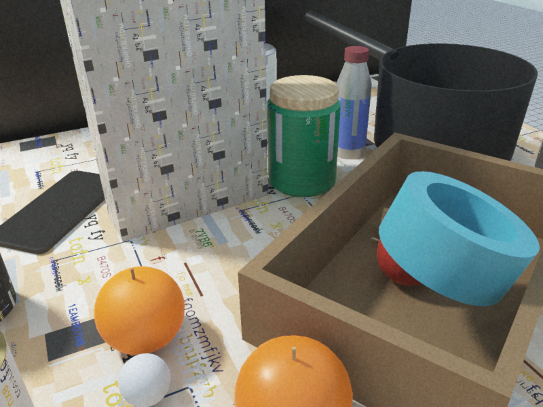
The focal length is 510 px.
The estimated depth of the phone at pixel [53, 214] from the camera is 58.2 cm.
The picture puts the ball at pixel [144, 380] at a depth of 35.9 cm.
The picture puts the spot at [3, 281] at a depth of 44.3 cm.
